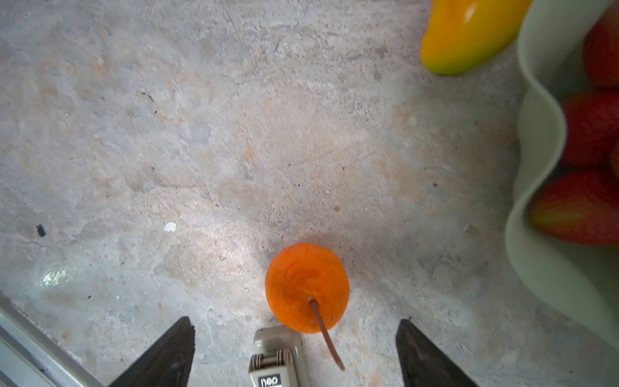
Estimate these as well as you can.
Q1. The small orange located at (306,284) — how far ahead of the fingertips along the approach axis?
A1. 2.4 cm

